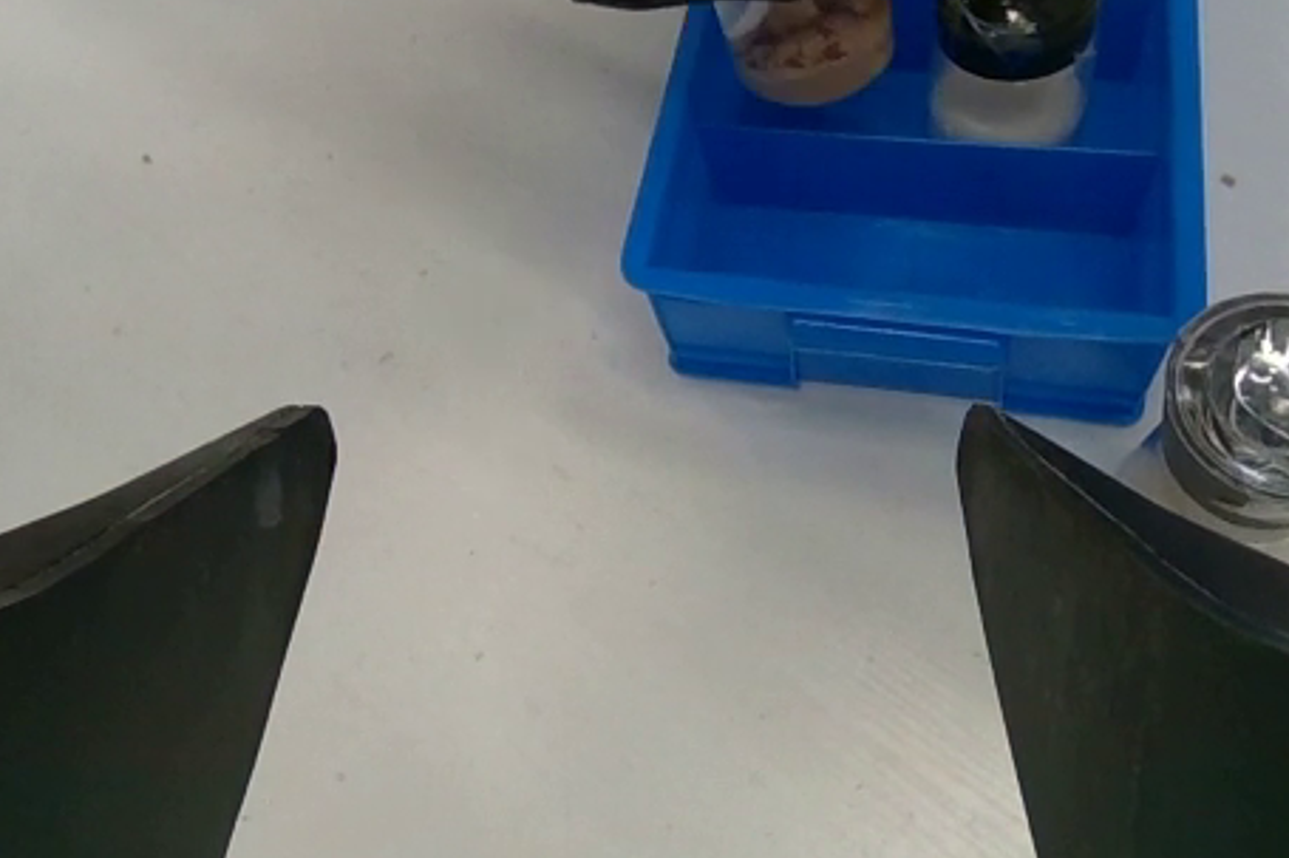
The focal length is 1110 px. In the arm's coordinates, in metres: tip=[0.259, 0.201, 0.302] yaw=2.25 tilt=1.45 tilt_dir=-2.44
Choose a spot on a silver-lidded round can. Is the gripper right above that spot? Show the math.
Silver-lidded round can: at (1281, 412)
Where the gripper would land: (803, 786)
Error right in the picture: about 0.139 m
Error up in the picture: about 0.067 m
Picture right, in the arm's axes = (cos(yaw), sin(yaw)) = (cos(2.25), sin(2.25)) = (-0.628, 0.778)
Picture up, in the arm's axes = (-sin(yaw), cos(yaw)) = (-0.778, -0.628)
Move = error right * picture right + error up * picture up = 0.139 * (-0.628, 0.778) + 0.067 * (-0.778, -0.628) = (-0.139, 0.066) m
New position = tip + move = (0.259, 0.201) + (-0.139, 0.066) = (0.120, 0.267) m
Length of the move = sqrt((-0.139)^2 + 0.066^2) = 0.154 m
Lined up (within 0.02 m)? 0.154 >= 0.02, so no
